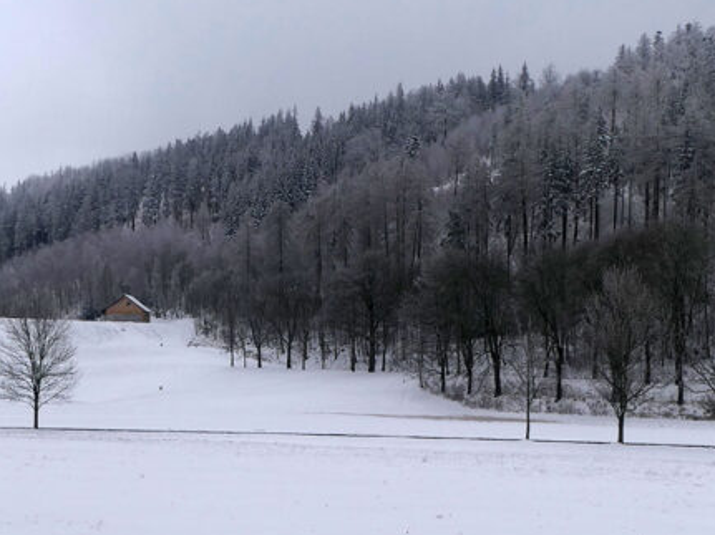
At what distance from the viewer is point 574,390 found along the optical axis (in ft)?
192

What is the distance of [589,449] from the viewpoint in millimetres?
33748

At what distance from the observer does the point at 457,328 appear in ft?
220

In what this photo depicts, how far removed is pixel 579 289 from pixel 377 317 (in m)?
23.1

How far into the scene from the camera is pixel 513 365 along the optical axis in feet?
213

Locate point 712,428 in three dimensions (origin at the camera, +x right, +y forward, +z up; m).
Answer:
(21.52, 45.34, -9.98)

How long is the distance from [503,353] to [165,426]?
3379 centimetres

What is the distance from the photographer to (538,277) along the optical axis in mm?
66361

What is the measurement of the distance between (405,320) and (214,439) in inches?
1609

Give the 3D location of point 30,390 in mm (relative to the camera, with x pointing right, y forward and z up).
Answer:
(-23418, 51284, -8864)

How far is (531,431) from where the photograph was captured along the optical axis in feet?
143

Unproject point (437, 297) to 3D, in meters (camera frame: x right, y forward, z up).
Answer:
(7.16, 68.26, -3.06)

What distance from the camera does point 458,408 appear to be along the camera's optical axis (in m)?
59.7

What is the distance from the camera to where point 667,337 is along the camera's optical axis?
60596 millimetres

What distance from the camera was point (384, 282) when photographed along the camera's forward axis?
264 feet
